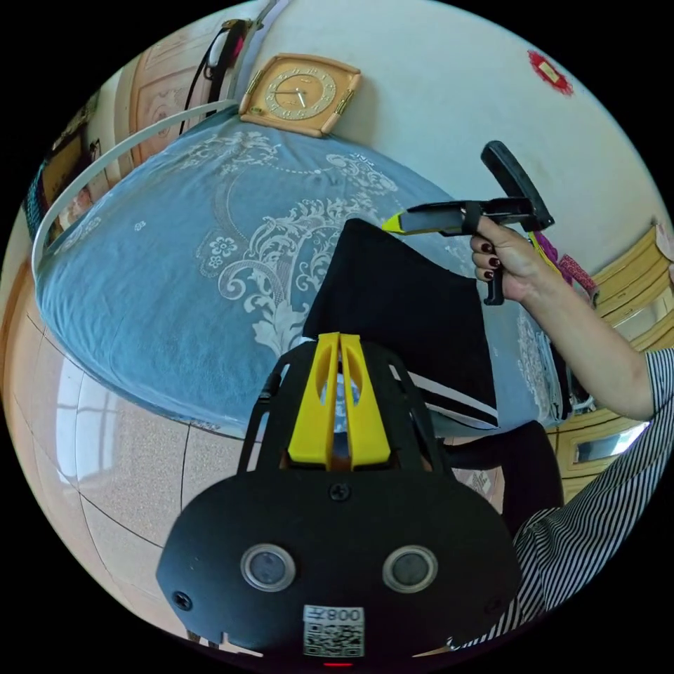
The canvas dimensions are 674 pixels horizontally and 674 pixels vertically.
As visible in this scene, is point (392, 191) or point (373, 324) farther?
point (392, 191)

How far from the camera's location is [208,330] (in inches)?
12.42

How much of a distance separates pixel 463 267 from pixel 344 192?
0.623 meters

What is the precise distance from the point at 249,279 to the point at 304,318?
14.5 centimetres

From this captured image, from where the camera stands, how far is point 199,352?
0.981 feet

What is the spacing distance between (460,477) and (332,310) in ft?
7.002

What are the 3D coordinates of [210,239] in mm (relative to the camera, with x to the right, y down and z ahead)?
(-307, -249, 370)

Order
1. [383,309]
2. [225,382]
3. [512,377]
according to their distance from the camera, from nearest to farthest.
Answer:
[225,382] < [383,309] < [512,377]

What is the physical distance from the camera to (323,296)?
39.8cm

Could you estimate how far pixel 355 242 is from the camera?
0.479 meters

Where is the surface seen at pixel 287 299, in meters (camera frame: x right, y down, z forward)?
(-0.108, -0.092, 0.395)

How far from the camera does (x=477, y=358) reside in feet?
1.716

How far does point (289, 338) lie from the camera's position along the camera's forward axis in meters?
0.369

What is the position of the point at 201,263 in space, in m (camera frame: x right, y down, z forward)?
(-0.299, -0.174, 0.345)

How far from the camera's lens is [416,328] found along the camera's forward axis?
460mm

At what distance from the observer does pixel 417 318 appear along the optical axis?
47.2 cm

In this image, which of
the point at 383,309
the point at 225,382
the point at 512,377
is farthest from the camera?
the point at 512,377

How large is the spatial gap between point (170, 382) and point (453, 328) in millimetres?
690

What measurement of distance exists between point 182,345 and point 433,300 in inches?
24.15

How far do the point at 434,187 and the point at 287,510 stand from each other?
172.8 cm

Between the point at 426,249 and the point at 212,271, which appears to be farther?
the point at 426,249

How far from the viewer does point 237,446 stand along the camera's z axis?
3.300ft
